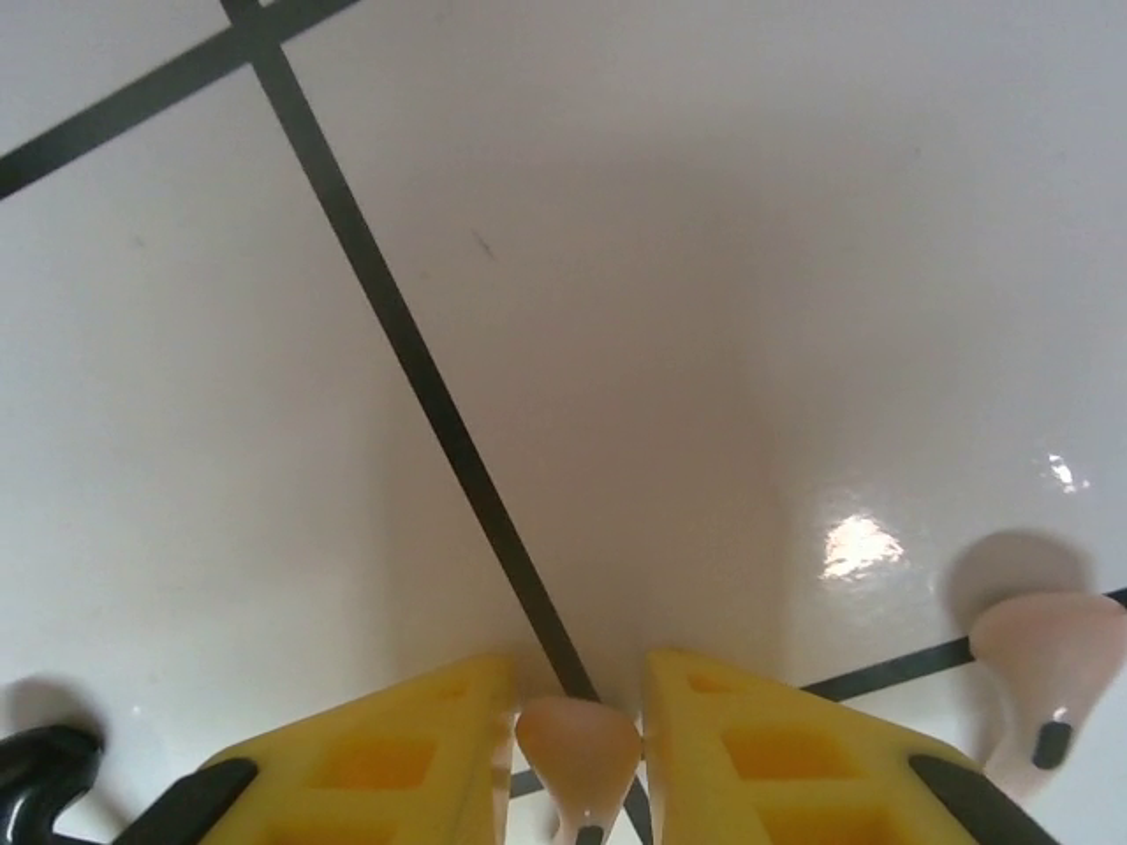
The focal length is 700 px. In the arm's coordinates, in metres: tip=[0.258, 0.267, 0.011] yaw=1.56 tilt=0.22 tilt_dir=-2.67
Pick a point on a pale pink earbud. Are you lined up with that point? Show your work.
Pale pink earbud: pixel (1050, 646)
Spot straight below the gripper: (578, 686)
Error right in the image ≈ 0.056 m
Error up in the image ≈ 0.012 m
Image right, in the arm's axes = (cos(yaw), sin(yaw)) = (cos(1.56), sin(1.56)) = (0.011, 1.000)
Image up, in the arm's axes = (-sin(yaw), cos(yaw)) = (-1.000, 0.011)
Move = error right × image right + error up × image up = 0.056 × (0.011, 1.000) + 0.012 × (-1.000, 0.011) = (-0.011, 0.056) m
Goal = tip + move = (0.258, 0.267) + (-0.011, 0.056) = (0.247, 0.323) m
Distance to move = √((-0.011)² + 0.056²) = 0.057 m
Lined up (within 0.02 m)? 0.057 ≥ 0.02, so no
